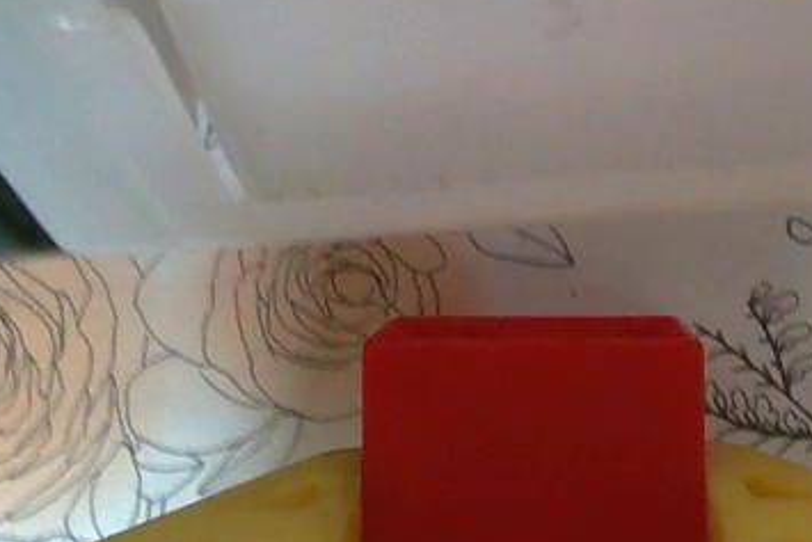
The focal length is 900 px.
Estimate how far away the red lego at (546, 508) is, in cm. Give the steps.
Actual span ≈ 3.1 cm
Edge pixels: (362, 508), (705, 508)
Span in pixels = 705 - 362 = 343 px
Distance from the camera = focal length * actual span / span in pixels = 900 * 3.1 / 343 = 8.1 cm
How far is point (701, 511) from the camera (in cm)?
7.9
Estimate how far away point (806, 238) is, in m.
0.096
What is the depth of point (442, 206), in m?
0.067
